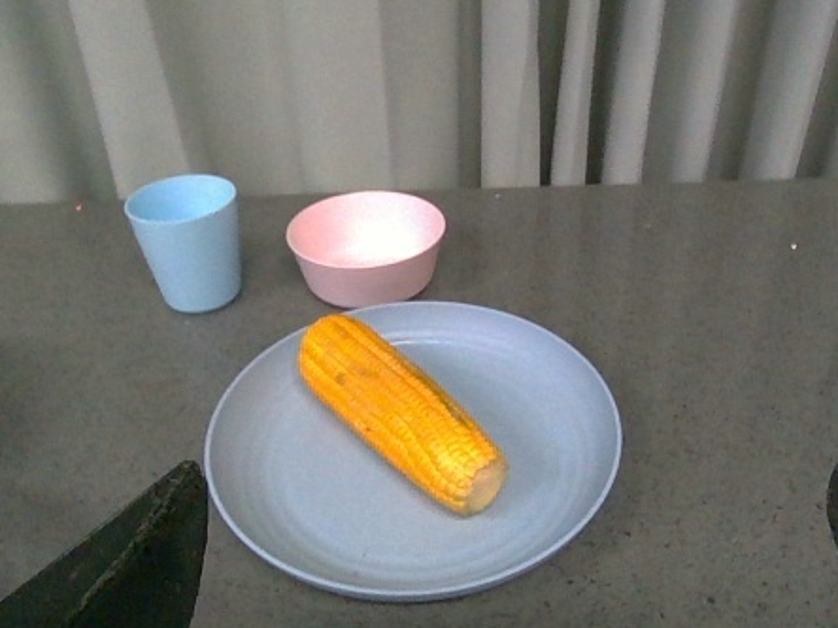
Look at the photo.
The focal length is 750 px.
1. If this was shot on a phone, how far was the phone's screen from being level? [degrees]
57
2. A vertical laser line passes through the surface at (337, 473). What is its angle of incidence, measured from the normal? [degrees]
2
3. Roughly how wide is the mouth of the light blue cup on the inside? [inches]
2.9
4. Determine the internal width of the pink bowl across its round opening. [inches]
4.5
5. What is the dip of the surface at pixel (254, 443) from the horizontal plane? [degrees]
31
